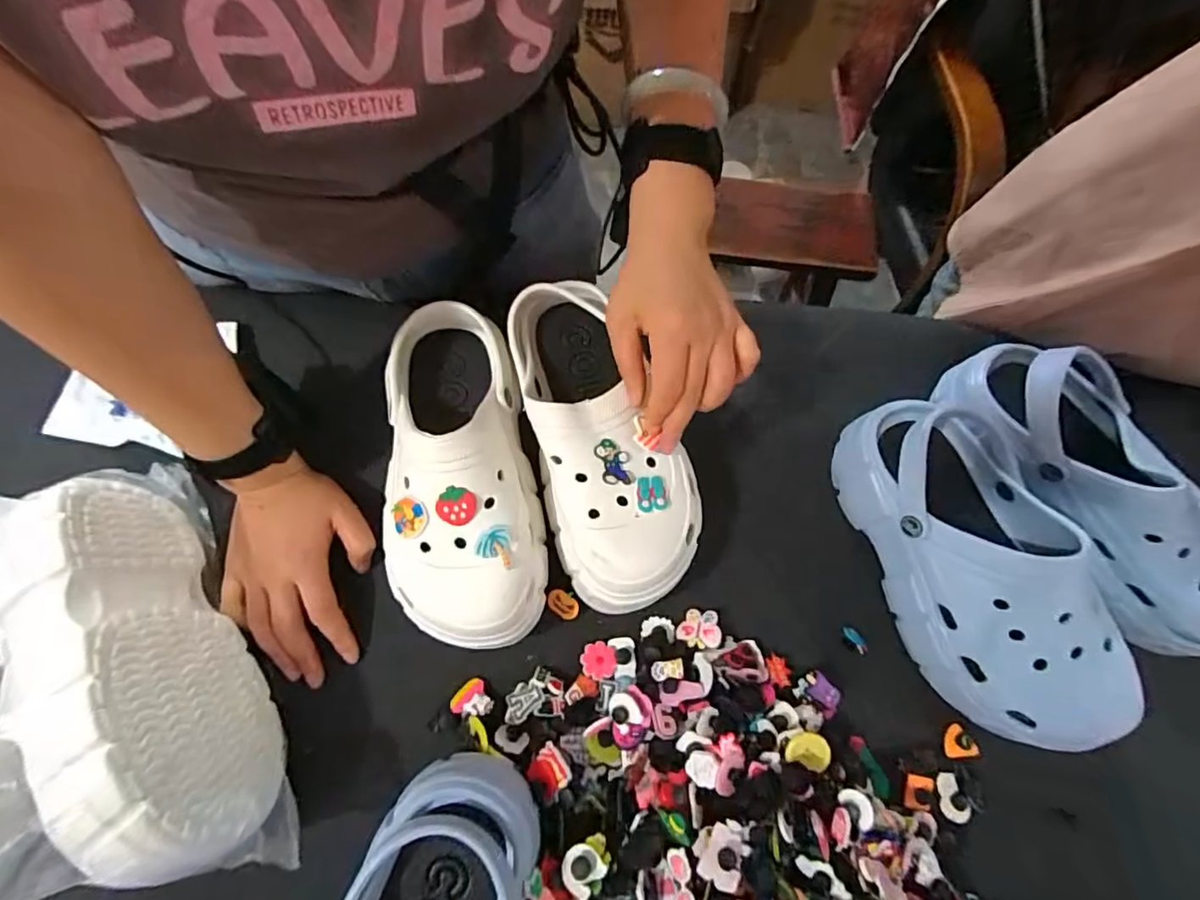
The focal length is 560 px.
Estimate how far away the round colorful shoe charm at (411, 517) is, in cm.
36.2
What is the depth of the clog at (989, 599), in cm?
41.0
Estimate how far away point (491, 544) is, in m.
0.355
